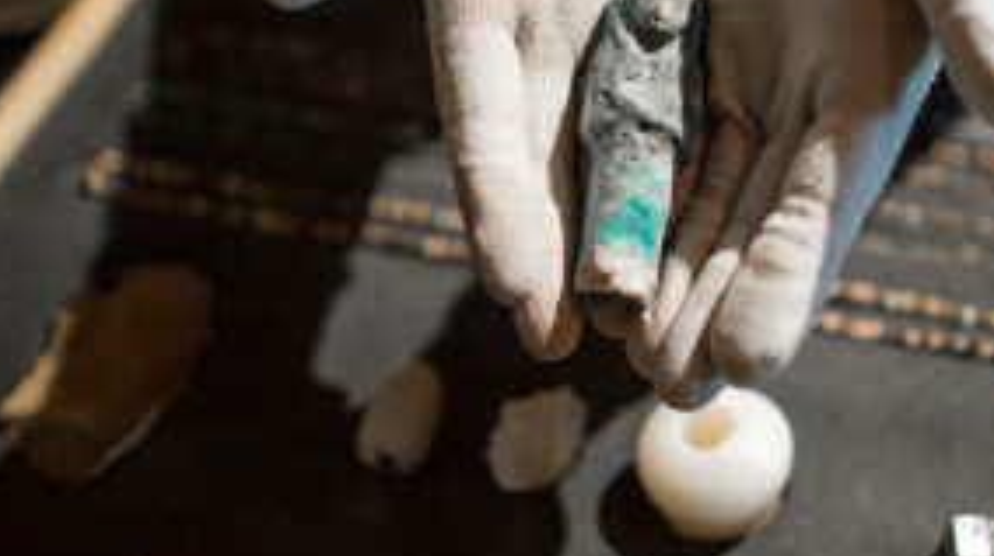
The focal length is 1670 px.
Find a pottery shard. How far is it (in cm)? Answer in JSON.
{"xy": [110, 372], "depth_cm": 46.3}
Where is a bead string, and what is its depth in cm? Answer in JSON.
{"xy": [859, 298], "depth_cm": 48.5}
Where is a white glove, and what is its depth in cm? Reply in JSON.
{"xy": [838, 12], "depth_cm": 36.8}
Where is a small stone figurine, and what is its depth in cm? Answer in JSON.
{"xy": [638, 131], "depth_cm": 37.5}
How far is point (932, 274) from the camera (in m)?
0.49
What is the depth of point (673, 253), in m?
0.38
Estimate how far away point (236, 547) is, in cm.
44.5
